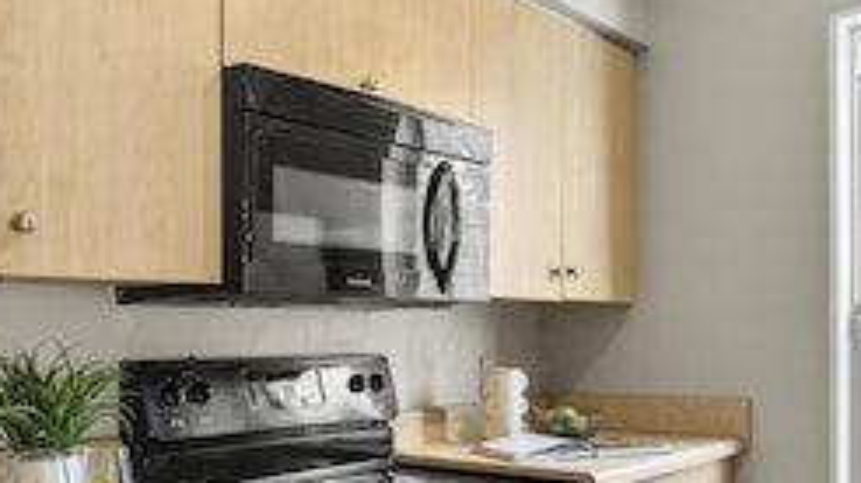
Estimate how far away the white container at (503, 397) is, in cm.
290.2
